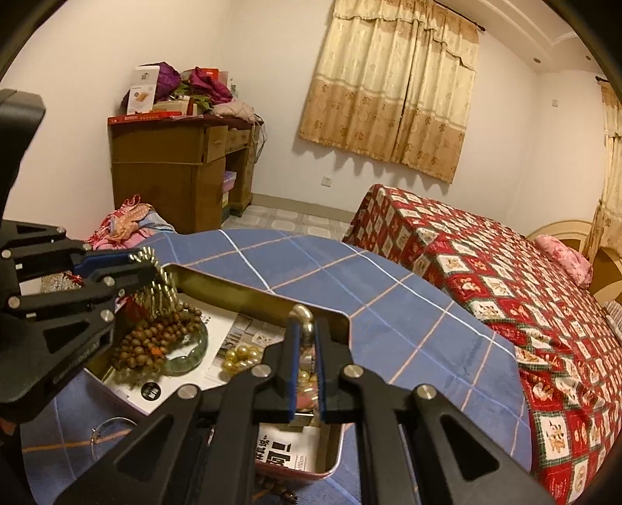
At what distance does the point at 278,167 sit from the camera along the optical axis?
2.033 meters

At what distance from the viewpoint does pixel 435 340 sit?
0.860ft

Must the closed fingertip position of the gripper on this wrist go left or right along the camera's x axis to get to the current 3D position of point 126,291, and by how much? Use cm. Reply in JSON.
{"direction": "left", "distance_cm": 10.8}

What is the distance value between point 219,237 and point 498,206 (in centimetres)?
289.1

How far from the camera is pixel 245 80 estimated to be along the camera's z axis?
5.147 ft

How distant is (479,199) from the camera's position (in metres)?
1.970

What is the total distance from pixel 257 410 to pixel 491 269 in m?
0.675

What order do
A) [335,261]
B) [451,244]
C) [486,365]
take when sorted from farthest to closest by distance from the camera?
[451,244] > [335,261] > [486,365]

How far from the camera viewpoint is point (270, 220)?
197.1cm

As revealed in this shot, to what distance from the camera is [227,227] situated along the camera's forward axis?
5.653ft

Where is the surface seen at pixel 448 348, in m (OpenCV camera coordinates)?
(0.184, 0.106, 0.250)

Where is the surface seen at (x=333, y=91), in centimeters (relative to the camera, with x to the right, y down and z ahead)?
(24.5, -143.4, 158.4)

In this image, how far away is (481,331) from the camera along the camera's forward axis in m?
0.266

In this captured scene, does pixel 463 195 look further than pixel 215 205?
Yes

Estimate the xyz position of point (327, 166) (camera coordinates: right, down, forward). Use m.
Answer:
(0.217, -0.888, 2.005)

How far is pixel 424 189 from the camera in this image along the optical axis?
2.034 meters

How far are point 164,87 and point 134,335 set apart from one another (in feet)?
4.336

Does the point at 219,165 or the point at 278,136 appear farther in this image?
the point at 278,136

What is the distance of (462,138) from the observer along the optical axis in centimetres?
163.4

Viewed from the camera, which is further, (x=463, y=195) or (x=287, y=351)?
(x=463, y=195)

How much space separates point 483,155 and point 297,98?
1.909m

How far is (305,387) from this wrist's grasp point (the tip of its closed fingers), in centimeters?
5.6

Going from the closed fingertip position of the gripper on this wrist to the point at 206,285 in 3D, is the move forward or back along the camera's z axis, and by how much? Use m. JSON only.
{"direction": "forward", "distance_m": 0.105}

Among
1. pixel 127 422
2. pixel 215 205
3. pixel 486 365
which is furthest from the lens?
pixel 215 205

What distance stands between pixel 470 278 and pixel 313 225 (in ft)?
5.453

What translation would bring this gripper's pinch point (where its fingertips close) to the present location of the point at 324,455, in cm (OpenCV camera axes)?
(1.4, 10.6, 0.7)

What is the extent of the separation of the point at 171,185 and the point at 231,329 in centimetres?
101.0
